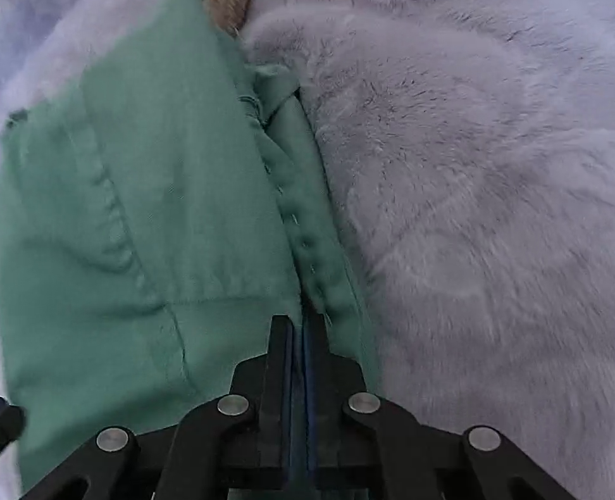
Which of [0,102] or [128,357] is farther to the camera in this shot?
[0,102]

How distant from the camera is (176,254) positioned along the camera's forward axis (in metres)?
0.133

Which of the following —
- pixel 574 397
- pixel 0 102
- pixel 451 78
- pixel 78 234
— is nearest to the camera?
pixel 574 397

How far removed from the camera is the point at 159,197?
13.7cm

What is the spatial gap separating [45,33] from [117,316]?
559mm

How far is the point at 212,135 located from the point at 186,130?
0.041 feet

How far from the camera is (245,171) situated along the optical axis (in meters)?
0.127

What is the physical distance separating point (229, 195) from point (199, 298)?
3.6 centimetres

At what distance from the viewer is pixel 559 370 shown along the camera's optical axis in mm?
88

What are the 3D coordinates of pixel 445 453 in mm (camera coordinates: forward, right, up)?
(68, 28, -42)

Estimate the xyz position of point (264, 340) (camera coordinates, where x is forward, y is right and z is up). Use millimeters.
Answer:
(118, -13, -28)

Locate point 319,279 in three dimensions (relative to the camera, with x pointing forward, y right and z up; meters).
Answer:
(0.122, 0.004, -0.009)

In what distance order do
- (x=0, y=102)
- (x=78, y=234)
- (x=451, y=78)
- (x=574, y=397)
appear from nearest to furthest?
(x=574, y=397)
(x=451, y=78)
(x=78, y=234)
(x=0, y=102)

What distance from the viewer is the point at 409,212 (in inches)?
4.81

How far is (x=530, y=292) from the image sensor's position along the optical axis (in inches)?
3.84

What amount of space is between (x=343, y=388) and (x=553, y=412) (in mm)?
61

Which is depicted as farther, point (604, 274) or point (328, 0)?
point (328, 0)

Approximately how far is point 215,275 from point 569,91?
13.3 centimetres

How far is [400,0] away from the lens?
13.7 centimetres

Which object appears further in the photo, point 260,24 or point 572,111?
point 260,24

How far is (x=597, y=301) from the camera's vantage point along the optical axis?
0.086m

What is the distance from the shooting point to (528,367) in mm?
93

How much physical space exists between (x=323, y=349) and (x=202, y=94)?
0.101 meters
